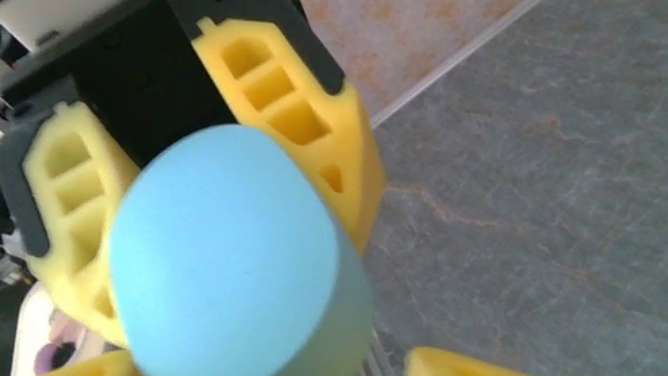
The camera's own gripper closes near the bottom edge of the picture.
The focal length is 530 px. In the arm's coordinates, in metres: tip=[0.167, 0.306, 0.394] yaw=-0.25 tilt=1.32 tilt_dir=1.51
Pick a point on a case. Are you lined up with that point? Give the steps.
Case: pixel (227, 260)
Going straight down, the gripper lands at: (282, 373)
Gap right in the image ≈ 0.006 m (measured in the arm's xy plane; from this camera angle, the point appears left of the landing spot)
Gap up in the image ≈ 0.008 m
Image right, in the arm's axes = (cos(yaw), sin(yaw)) = (cos(-0.25), sin(-0.25)) = (0.969, -0.247)
Image up, in the arm's axes = (-sin(yaw), cos(yaw)) = (0.247, 0.969)
Move = gap right × image right + gap up × image up = 0.006 × (0.969, -0.247) + 0.008 × (0.247, 0.969) = (0.008, 0.006) m
Target = tip + move = (0.167, 0.306) + (0.008, 0.006) = (0.175, 0.312) m
Length of the move = √(0.008² + 0.006²) = 0.010 m
Lined up (within 0.02 m)? 0.010 < 0.02, so yes
